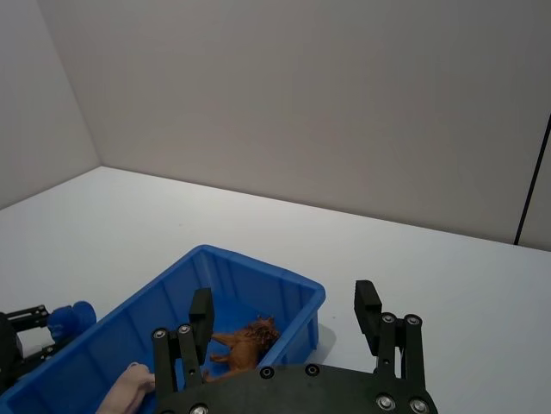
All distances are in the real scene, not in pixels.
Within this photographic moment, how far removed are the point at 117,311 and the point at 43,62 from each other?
2.373ft

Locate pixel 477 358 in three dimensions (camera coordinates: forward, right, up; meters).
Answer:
(0.325, 0.196, -0.146)

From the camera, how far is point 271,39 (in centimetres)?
50.9

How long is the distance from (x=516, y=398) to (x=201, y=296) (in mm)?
301

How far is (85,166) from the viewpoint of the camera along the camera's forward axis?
0.914 meters

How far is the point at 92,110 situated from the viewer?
33.87 inches

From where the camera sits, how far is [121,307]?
34.5 centimetres

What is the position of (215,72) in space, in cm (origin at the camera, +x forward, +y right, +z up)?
(59.2, -10.3, 23.6)

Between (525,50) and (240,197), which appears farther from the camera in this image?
(240,197)

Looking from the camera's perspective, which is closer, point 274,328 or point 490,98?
point 274,328

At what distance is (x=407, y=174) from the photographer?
49.8 cm

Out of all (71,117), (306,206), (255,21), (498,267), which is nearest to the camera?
(498,267)

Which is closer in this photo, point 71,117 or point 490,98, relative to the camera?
point 490,98

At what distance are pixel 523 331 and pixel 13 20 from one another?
1032 mm

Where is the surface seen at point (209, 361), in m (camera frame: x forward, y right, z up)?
(0.356, -0.068, -0.163)

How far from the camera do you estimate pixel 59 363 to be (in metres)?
0.299

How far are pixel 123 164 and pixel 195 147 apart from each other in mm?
301

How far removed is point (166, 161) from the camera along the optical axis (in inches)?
31.30

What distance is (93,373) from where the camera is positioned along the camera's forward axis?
32.6 centimetres

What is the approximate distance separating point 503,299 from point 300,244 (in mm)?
265

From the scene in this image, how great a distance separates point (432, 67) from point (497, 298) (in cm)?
28.4

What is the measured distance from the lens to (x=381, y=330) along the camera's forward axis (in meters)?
0.144

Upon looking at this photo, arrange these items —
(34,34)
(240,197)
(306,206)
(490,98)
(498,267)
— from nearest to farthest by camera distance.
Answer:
(490,98) → (498,267) → (306,206) → (240,197) → (34,34)
